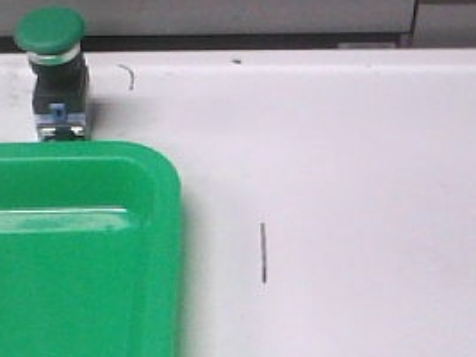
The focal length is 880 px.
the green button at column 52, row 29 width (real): 4 cm
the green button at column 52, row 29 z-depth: 48 cm
